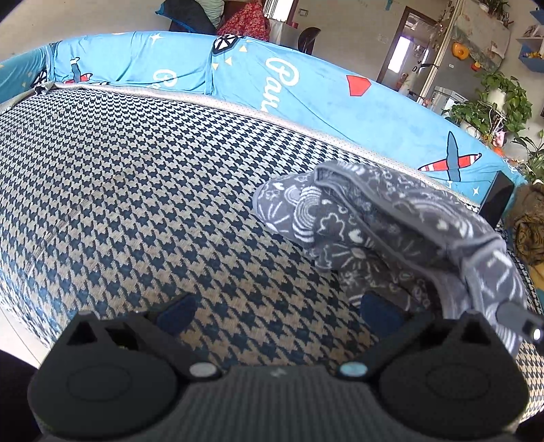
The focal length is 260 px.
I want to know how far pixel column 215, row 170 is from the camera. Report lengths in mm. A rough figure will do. 357 mm.
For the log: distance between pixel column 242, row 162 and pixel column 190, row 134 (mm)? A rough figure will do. 119 mm.
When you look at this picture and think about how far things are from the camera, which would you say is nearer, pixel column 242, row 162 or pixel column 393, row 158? Pixel column 242, row 162.
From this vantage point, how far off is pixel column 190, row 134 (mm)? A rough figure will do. 414 mm.
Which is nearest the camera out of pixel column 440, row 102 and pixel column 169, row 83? Pixel column 169, row 83.
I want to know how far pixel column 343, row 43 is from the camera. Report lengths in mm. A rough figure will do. 3312 mm.
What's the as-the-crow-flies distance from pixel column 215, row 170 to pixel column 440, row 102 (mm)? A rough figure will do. 1958 mm.
